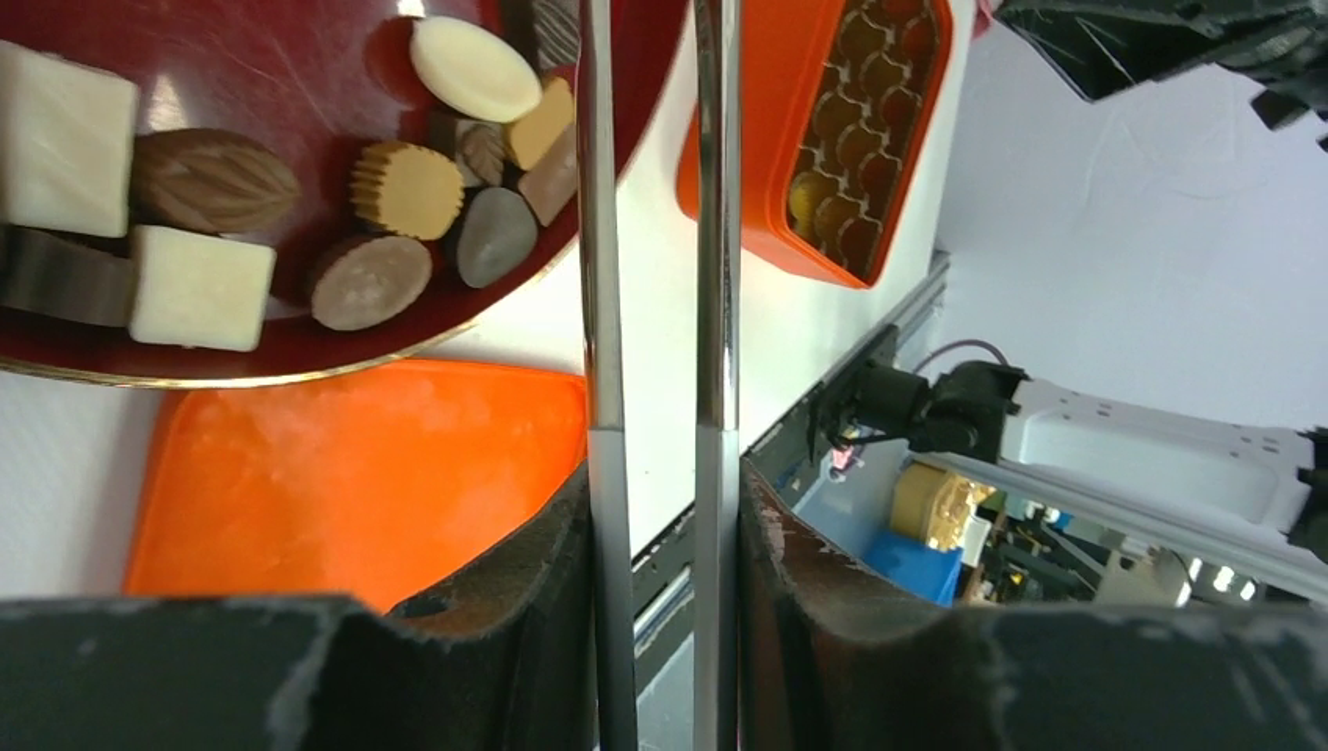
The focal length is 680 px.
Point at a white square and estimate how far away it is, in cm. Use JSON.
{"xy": [205, 274], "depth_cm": 16.0}
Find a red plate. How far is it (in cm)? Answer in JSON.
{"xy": [284, 71], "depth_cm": 17.5}
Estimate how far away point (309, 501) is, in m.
0.22
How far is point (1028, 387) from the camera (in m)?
0.58
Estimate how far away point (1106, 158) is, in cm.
73.0
